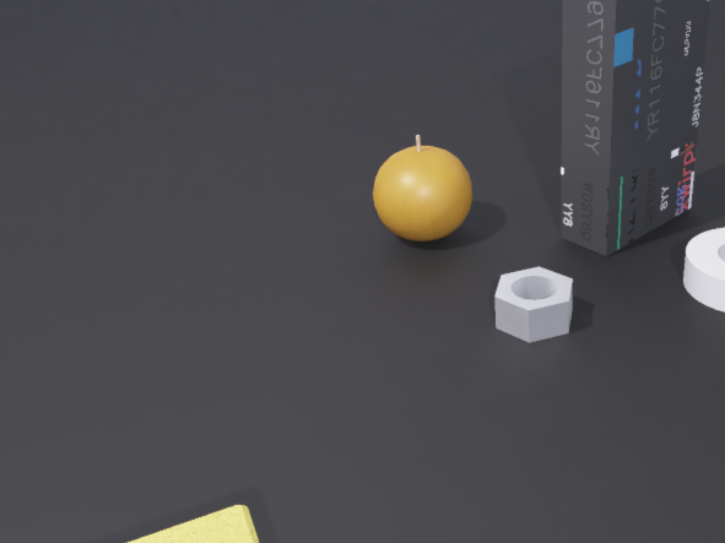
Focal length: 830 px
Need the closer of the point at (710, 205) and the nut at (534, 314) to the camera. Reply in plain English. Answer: the nut at (534, 314)
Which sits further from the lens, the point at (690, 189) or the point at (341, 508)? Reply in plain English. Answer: The point at (690, 189), I'd say.
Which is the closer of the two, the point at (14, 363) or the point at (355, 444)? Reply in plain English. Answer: The point at (355, 444) is nearer the lens.
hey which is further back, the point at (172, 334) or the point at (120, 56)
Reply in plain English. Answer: The farther one is the point at (120, 56).
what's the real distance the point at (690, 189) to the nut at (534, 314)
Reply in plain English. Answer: Approximately 179 mm.
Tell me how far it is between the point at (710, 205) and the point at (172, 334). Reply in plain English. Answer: roughly 351 mm
